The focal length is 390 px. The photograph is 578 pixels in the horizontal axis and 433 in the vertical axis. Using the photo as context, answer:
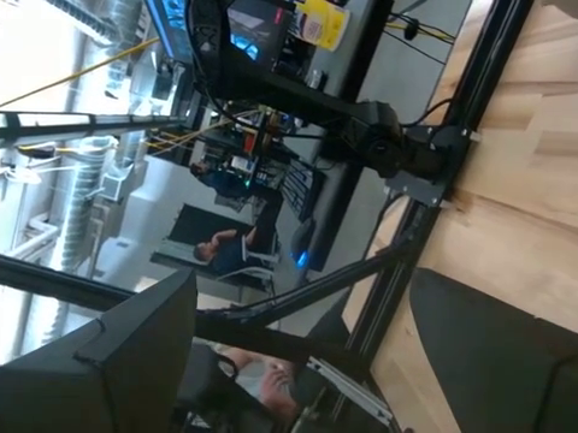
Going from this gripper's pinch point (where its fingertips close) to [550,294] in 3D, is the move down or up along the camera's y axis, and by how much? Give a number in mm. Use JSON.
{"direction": "down", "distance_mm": 57}

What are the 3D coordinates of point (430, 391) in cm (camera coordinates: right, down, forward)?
(18.4, 22.8, 51.2)

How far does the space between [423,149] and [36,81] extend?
3.715 metres

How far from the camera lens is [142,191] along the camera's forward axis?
5.019m

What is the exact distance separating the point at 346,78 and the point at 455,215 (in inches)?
18.50

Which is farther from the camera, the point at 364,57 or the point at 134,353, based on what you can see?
the point at 364,57

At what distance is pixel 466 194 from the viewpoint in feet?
1.874

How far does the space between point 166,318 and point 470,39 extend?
2.519 feet

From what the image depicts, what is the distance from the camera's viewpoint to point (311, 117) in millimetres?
572

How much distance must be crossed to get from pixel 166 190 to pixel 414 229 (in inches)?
188.00

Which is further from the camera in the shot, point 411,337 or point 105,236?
point 105,236

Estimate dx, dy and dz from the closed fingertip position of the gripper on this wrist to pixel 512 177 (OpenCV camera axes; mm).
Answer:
(270, -68, 383)

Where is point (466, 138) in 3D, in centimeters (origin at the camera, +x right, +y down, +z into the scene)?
(25.8, -11.3, 58.0)

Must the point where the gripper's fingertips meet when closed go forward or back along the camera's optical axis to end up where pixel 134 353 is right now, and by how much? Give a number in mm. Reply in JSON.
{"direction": "back", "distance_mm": 44}

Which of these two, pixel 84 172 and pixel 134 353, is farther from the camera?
pixel 84 172

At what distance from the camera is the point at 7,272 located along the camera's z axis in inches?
21.80

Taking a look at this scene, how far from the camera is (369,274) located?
635 mm

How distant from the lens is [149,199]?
5.041 meters

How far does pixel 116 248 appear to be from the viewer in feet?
16.616

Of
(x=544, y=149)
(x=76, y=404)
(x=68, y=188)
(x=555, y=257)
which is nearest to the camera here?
(x=76, y=404)

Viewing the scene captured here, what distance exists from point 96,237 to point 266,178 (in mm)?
2702

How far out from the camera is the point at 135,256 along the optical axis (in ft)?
16.740

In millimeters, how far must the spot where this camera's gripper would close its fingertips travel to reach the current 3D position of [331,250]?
904

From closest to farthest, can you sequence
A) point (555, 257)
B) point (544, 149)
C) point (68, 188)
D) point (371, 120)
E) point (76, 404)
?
point (76, 404)
point (555, 257)
point (544, 149)
point (371, 120)
point (68, 188)

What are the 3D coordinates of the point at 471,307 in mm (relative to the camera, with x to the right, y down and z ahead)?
(38, 19, 82)

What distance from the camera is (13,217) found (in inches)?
144.69

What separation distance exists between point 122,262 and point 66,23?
9.525ft
